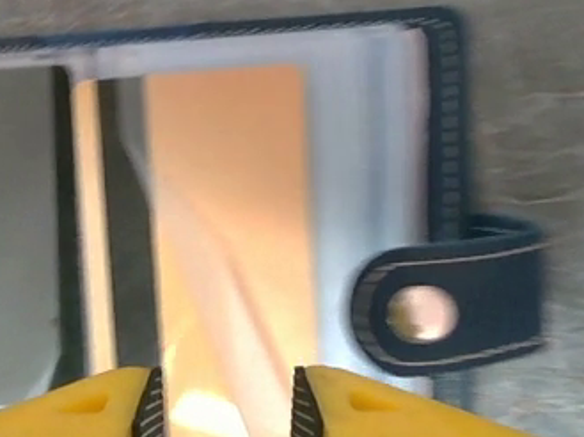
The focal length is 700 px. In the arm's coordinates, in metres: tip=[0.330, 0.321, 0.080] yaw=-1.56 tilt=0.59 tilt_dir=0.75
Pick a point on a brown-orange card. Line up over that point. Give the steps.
Brown-orange card: pixel (219, 231)
Where the gripper would land: (332, 302)
Error right in the picture ≈ -0.025 m
Error up in the picture ≈ 0.012 m
Picture right, in the arm's axes = (cos(yaw), sin(yaw)) = (cos(-1.56), sin(-1.56)) = (0.011, -1.000)
Picture up, in the arm's axes = (-sin(yaw), cos(yaw)) = (1.000, 0.011)
Move = error right × picture right + error up × picture up = -0.025 × (0.011, -1.000) + 0.012 × (1.000, 0.011) = (0.012, 0.025) m
New position = tip + move = (0.330, 0.321) + (0.012, 0.025) = (0.342, 0.346) m
Distance to move = √(0.012² + 0.025²) = 0.028 m
Lined up to begin with (within 0.02 m)? 0.028 ≥ 0.02, so no
